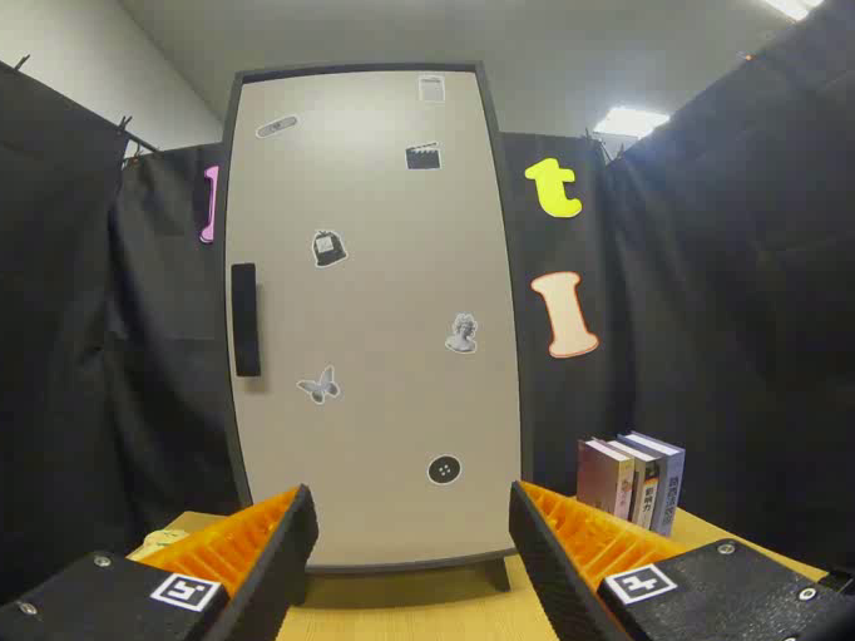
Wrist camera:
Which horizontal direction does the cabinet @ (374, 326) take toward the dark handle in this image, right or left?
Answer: Left
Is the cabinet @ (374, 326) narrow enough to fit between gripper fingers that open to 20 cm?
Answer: No
